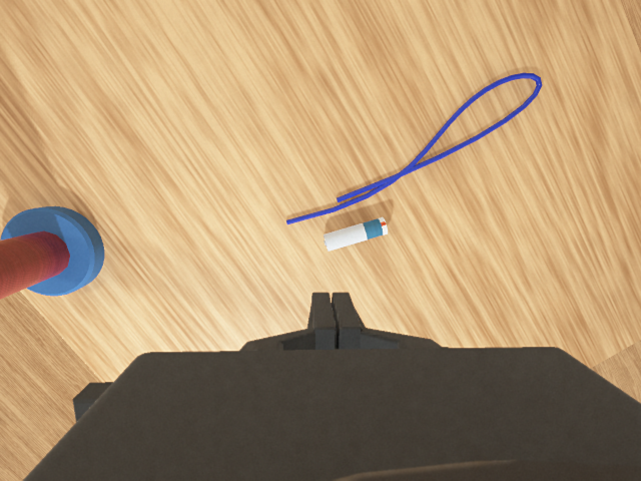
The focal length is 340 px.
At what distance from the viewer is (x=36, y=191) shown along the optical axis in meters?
0.34

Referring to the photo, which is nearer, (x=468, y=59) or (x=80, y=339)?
(x=468, y=59)

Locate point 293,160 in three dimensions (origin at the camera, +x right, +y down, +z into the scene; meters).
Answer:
(-0.027, -0.081, 0.344)

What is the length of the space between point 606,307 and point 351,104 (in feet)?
1.24

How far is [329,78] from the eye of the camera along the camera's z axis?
33.0 cm

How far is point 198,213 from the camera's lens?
0.35 meters

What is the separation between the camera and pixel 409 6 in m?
0.32

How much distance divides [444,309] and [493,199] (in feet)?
0.43

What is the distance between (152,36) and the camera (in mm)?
315

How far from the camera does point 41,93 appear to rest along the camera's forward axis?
32.0 cm

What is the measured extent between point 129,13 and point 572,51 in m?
0.43

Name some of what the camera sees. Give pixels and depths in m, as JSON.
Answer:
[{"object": "battery", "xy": [356, 233], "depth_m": 0.344}]

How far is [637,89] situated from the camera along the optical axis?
346 mm

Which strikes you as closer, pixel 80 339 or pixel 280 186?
pixel 280 186

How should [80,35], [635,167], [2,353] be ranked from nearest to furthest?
[80,35]
[635,167]
[2,353]

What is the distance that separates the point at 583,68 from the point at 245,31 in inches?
13.28

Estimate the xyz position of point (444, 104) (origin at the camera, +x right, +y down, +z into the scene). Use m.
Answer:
(0.125, -0.137, 0.340)

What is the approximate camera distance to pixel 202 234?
35.5 centimetres
